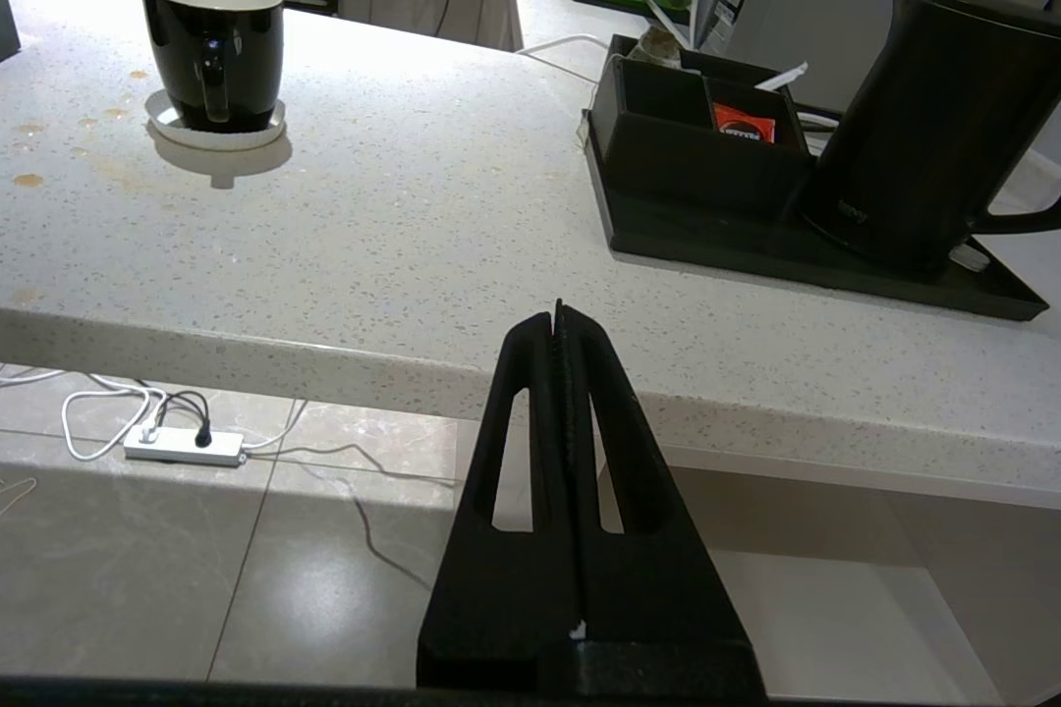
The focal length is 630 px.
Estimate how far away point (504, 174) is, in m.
0.499
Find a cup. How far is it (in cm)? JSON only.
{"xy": [213, 35], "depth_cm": 41.2}
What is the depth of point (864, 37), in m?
0.693
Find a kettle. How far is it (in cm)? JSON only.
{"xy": [982, 60], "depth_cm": 43.0}
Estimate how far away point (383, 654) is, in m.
1.117
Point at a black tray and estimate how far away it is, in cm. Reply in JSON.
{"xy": [663, 229], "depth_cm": 48.6}
